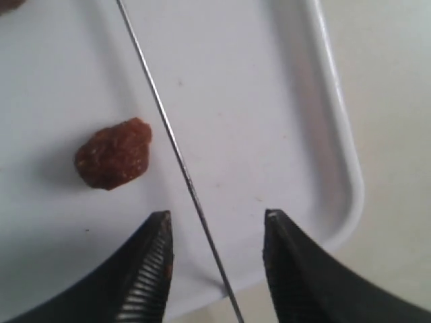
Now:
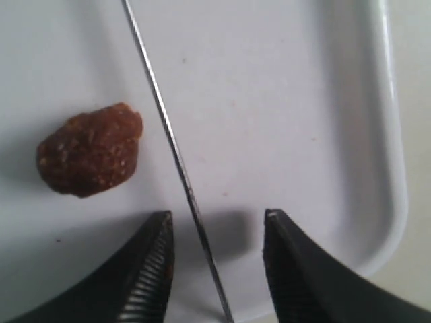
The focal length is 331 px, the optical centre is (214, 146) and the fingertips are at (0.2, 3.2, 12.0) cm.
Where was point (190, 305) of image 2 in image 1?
[194, 277]
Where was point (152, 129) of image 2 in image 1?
[158, 136]
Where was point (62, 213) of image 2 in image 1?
[92, 206]
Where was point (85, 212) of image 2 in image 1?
[111, 203]
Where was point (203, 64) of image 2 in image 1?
[195, 83]
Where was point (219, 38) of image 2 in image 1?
[206, 63]
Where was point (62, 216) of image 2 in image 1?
[92, 208]
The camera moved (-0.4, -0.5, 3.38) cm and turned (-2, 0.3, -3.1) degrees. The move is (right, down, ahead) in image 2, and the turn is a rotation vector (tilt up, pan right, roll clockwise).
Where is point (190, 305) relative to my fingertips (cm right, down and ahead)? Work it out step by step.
Match in image 1: (194, 277)
Lens distortion: small
Without the rotation = (194, 277) rotated by (2, -0.3, 3.1) degrees = (186, 263)
Shift in y = 263 - 305 = -42 px
Pixels from centre = 263 - 146 = 117 px
Depth = (focal length * move down - pixels from centre * move ahead) / shift = (331 * (-0.5) - 117 * 3.38) / (-42) = (-165.5 - 395.46) / (-42) = -560.96 / (-42) = 13.4 cm
Right of the camera = (x - centre x) * depth / focal length = (190 - 214) * 13.4 / 331 = -1.0 cm
Down from the camera = (y - centre y) * depth / focal length = (305 - 146) * 13.4 / 331 = 6.4 cm
Offset = (right, down, depth) - fingertips = (-1.0, 6.4, 13.4) - (0.2, 3.2, 12.0) = (-1.2, 3.2, 1.4) cm
Would closing now pinch that exact spot? no
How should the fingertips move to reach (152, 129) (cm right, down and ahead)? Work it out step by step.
Match in image 1: (158, 136)
Lens distortion: small
Without the rotation = (158, 136) rotated by (2, -0.3, 3.1) degrees = (157, 121)
Shift in y = 121 - 129 = -8 px, too small to triangulate
Depth ≈ 11.1 cm
Right of the camera = (x - centre x) * depth / focal length = (152 - 214) * 11.1 / 331 = -2.1 cm
Down from the camera = (y - centre y) * depth / focal length = (129 - 146) * 11.1 / 331 = -0.6 cm
Offset = (right, down, depth) - fingertips = (-2.1, -0.6, 11.1) - (0.2, 3.2, 12.0) = (-2.3, -3.8, -0.9) cm
Would closing now pinch that exact spot? no
